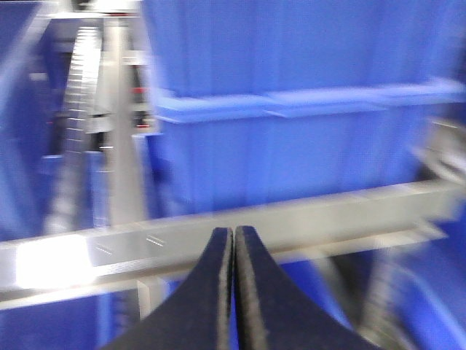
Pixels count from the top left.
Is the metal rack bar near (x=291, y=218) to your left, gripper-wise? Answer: no
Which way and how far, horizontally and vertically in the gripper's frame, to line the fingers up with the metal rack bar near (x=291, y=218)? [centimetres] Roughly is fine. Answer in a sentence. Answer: You'd move 9 centimeters to the right and 18 centimeters down.
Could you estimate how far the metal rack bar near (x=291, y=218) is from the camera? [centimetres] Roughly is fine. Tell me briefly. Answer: 51 centimeters.
